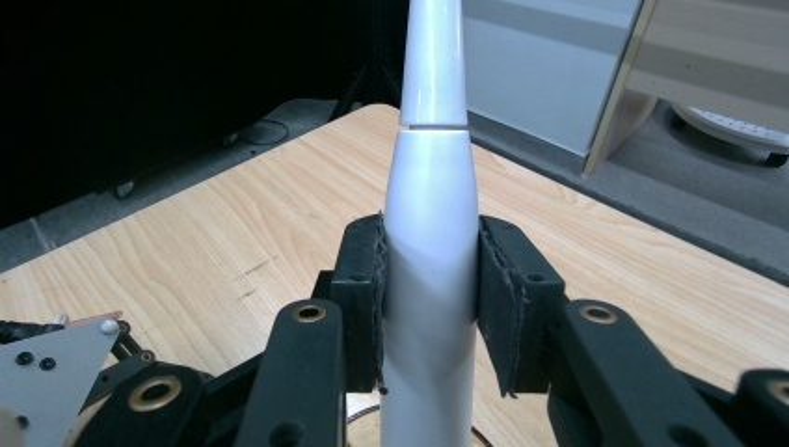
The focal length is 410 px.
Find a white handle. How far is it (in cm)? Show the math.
Pixel: (428, 280)
Edge pixels: (384, 222), (477, 224)
Apparent span = √((477 - 384)² + (224 - 222)²) = 93 px
Physical span ≈ 2.1 cm
Distance from the camera = focal length · physical span / apparent span = 410 · 2.1 / 93 = 9.3 cm
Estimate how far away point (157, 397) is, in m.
0.06
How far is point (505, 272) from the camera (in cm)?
8.0
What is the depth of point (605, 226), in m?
0.37
